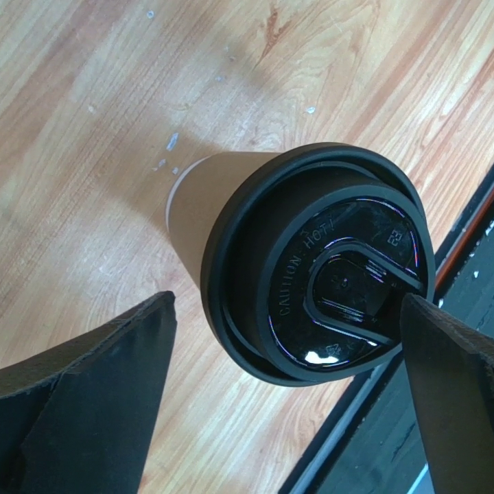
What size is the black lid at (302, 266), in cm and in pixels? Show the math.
Actual size ~ 8.0 cm
Edge pixels: (202, 288), (429, 239)
Size in the image = sqrt((429 - 202)**2 + (288 - 239)**2) = 232 px
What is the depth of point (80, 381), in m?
0.08
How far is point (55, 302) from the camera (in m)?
0.20
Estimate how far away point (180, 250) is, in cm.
19.9
